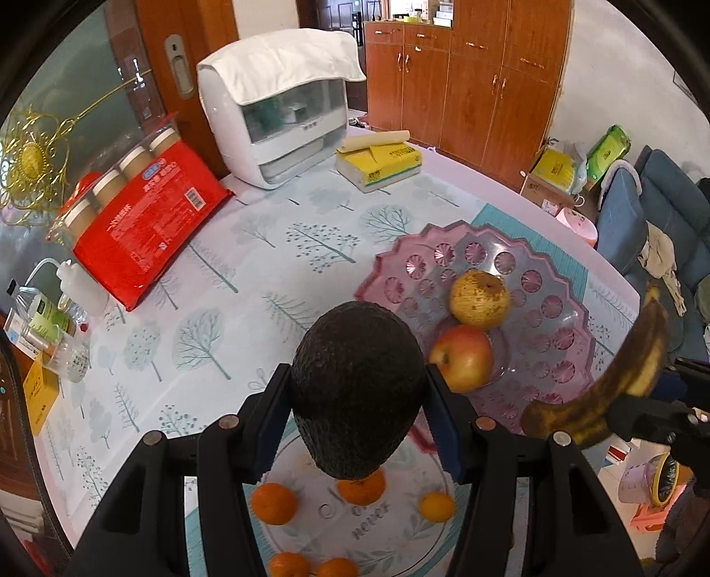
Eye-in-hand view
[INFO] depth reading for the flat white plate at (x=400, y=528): 20.0 cm
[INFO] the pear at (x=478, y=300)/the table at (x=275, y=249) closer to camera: the pear
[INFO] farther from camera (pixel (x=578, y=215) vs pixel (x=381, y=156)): pixel (x=578, y=215)
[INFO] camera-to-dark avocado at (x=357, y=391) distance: 8.9 cm
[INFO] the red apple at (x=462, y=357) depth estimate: 23.7 cm
